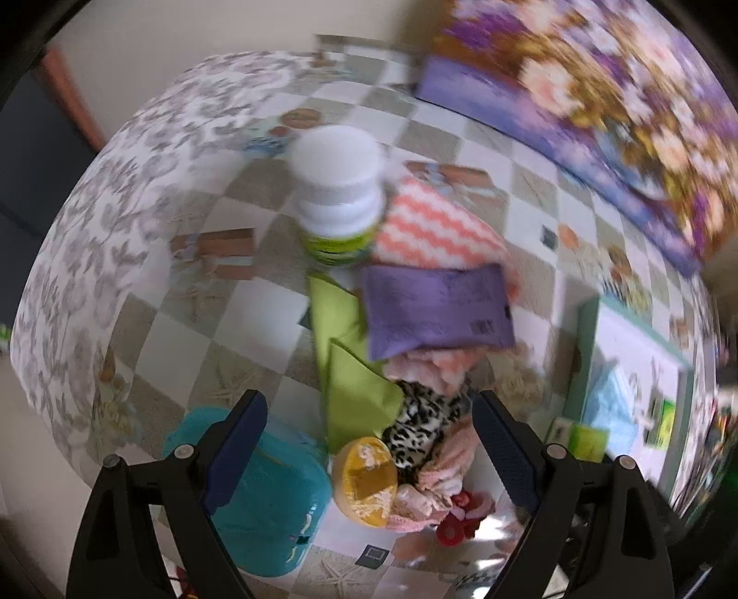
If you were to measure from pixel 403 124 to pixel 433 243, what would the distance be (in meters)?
0.19

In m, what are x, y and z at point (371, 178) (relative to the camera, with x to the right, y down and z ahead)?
(0.002, -0.068, 0.127)

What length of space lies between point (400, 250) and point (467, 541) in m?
0.24

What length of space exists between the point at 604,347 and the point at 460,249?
0.20m

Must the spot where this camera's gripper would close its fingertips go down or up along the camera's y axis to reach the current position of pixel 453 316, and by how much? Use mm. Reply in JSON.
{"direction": "up", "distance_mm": 35}

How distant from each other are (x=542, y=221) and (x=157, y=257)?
38.9 cm

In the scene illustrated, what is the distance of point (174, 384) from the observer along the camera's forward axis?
186 mm

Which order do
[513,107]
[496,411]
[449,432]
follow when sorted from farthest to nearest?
[513,107], [449,432], [496,411]

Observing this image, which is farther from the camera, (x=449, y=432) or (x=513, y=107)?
(x=513, y=107)

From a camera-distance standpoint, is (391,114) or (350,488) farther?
(391,114)

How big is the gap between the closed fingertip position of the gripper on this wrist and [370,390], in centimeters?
4.8

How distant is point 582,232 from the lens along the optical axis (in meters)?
0.25

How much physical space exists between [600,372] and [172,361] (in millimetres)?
384

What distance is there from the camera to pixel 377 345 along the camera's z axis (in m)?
0.18

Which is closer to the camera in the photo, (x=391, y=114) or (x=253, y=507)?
(x=253, y=507)

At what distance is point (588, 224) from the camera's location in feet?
0.83

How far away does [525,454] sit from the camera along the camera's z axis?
0.07 metres

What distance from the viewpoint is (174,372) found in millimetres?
188

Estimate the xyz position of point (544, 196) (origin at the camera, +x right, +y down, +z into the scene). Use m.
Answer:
(0.202, -0.138, 0.256)

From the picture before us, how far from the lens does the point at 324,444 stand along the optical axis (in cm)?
17.4

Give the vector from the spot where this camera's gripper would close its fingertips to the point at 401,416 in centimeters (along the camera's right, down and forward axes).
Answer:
(2.0, 2.6, 3.3)

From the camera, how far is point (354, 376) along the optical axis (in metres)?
0.18

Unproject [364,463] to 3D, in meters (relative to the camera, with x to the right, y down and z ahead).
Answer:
(-0.002, 0.073, 0.127)

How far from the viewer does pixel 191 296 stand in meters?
0.20

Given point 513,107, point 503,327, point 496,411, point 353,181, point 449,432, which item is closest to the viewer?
point 496,411

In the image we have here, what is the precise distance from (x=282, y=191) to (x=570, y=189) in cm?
34.3

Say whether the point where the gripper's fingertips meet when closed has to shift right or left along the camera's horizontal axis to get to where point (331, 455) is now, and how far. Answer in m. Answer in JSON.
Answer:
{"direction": "left", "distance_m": 0.022}
